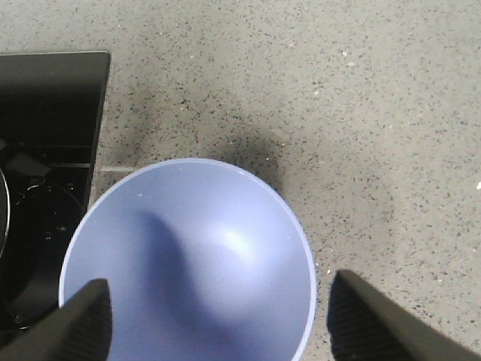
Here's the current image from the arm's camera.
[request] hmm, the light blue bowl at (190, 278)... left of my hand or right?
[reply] left
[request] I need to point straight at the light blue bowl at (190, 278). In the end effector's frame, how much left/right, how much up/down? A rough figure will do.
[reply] left by 0.02 metres; down by 0.09 metres
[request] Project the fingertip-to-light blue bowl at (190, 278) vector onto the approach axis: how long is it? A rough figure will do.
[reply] 0.16 metres
